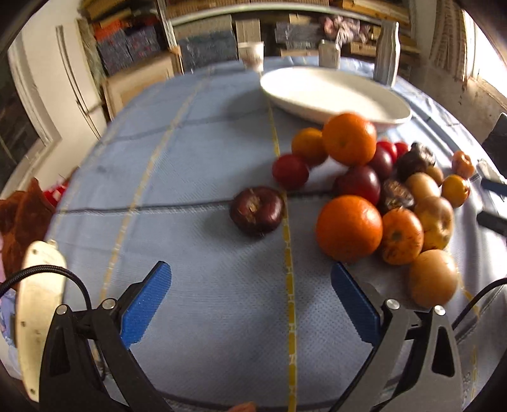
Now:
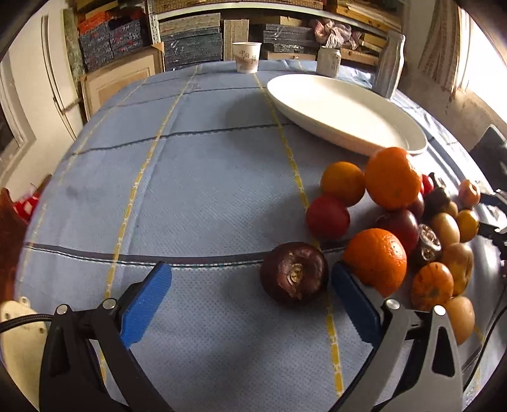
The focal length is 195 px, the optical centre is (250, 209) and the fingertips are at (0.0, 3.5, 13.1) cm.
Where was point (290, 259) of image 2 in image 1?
[251, 196]
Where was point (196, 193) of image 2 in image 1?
[198, 163]
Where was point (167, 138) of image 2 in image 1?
[180, 127]
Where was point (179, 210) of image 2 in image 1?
[184, 174]
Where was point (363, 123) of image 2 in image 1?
[342, 101]
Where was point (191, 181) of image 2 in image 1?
[195, 155]
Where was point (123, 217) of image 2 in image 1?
[141, 182]
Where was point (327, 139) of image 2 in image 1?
[307, 118]
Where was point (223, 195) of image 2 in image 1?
[218, 163]
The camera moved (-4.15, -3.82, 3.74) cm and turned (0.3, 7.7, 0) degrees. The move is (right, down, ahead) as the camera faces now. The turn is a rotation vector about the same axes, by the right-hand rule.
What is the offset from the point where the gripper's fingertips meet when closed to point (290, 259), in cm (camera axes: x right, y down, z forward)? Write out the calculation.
Match in image 1: (251, 196)
Lens distortion: small
Corrected for the turn = (251, 196) rotated by (-0.3, -7.7, 0) degrees = (225, 197)
Disparity in x = 225 - 290 = -65 px
Pixels from centre = 225 - 250 = -25 px
Depth = (focal length * move right - pixels from centre * move ahead) / disparity = (195 * (-4.15) - (-25) * 3.74) / (-65) = (-809.25 - (-93.5)) / (-65) = -715.75 / (-65) = 11.0 cm
Right of the camera: about 2.3 cm
Down from the camera: about 3.0 cm
Offset = (right, down, depth) - fingertips = (2.3, 3.0, 11.0) - (0.0, 3.5, 13.1) = (2.3, -0.5, -2.1) cm
If I closed now, would that point be between the fingertips? maybe
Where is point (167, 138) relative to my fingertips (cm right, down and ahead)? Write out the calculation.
Match in image 1: (180, 127)
Lens distortion: too large to triangulate
Estimated depth: about 22.0 cm
Right of the camera: about -10.5 cm
Down from the camera: about -9.0 cm
Offset = (right, down, depth) - fingertips = (-10.5, -9.0, 22.0) - (0.0, 3.5, 13.1) = (-10.5, -12.5, 8.9) cm
If I closed now, would that point be between the fingertips? no
